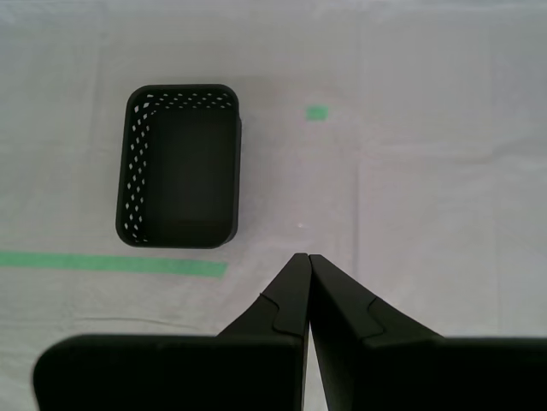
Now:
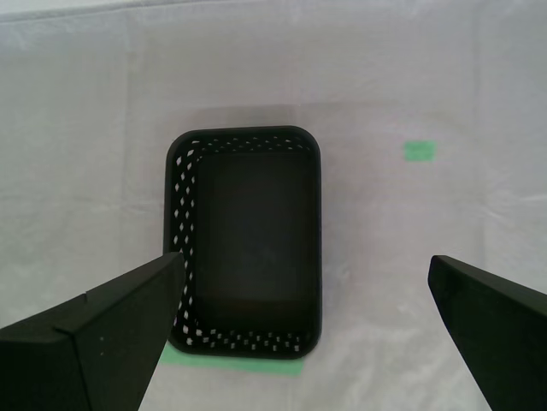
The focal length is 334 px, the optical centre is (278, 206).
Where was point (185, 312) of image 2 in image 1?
[135, 225]
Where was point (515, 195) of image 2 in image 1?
[381, 145]
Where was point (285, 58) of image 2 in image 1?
[224, 43]
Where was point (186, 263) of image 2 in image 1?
[138, 188]
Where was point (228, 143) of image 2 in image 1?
[175, 99]
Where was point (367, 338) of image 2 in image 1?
[274, 247]
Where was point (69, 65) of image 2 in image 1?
[52, 38]
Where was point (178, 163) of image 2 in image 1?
[135, 111]
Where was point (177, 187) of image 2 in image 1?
[134, 128]
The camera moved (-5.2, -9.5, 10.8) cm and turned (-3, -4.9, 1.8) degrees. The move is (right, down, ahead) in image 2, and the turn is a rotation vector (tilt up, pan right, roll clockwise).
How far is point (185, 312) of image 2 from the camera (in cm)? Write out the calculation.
In image 1: (135, 225)
Lens distortion: small
With the camera's turn undone = (135, 225) rotated by (3, 4.9, -1.8) degrees = (168, 211)
Parallax in y = 211 - 312 = -101 px
Pixels from centre = 211 - 206 = 5 px
Depth = (focal length × move down - pixels from centre × move ahead) / parallax = (334 × (-9.5) - 5 × 10.8) / (-101) = (-3173 - 54) / (-101) = -3227 / (-101) = 32.0 cm
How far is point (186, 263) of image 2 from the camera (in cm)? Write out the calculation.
In image 1: (138, 188)
Lens distortion: small
With the camera's turn undone = (138, 188) rotated by (3, 4.9, -1.8) degrees = (169, 175)
Parallax in y = 175 - 263 = -88 px
Pixels from centre = 175 - 206 = -31 px
Depth = (focal length × move down - pixels from centre × move ahead) / parallax = (334 × (-9.5) - (-31) × 10.8) / (-88) = (-3173 - (-334.8)) / (-88) = -2838.2 / (-88) = 32.3 cm
